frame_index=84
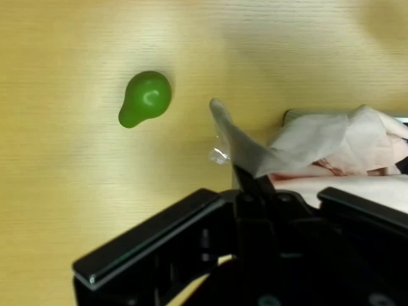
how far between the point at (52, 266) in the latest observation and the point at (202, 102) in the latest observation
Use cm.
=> 38.3 cm
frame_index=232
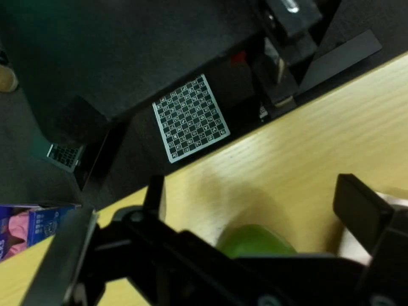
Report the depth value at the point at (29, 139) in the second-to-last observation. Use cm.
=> 47.8 cm
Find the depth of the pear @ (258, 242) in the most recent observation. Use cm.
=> 23.2 cm
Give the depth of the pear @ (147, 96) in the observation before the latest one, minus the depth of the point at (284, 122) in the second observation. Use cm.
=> 16.2 cm
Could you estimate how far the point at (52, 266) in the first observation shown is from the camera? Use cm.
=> 53.6 cm
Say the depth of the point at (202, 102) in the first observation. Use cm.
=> 49.3 cm
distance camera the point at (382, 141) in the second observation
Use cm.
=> 24.8 cm
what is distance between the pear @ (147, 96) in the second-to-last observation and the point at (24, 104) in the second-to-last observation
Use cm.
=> 20.0 cm
